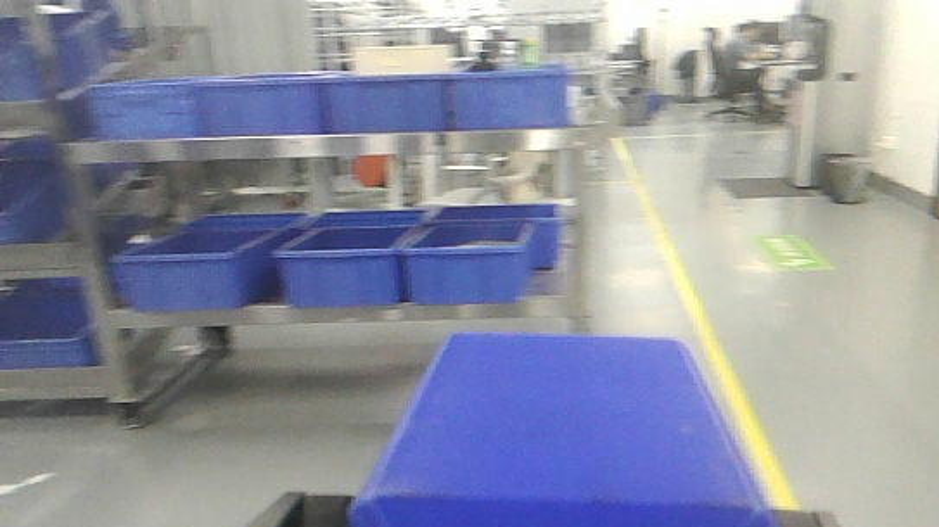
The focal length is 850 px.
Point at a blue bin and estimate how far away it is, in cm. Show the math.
Pixel: (336, 266)
Edges: (281, 266), (400, 266)
Size in the image = 400 - 281 = 119 px
True size: about 32.8 cm
Depth = focal length * true size / size in the image = 850 * 32.8 / 119 = 234.3 cm
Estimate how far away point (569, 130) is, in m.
2.286
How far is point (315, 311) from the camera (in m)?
2.401
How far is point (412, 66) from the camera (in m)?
2.448
